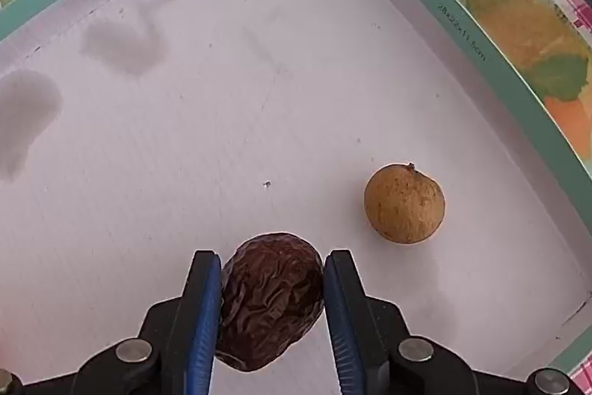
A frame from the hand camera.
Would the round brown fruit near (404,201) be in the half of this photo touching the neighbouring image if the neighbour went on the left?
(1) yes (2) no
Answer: (2)
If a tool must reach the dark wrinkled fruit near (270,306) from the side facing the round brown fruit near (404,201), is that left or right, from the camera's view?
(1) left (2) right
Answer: (2)
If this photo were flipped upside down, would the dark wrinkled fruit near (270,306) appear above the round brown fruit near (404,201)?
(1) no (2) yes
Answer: (2)
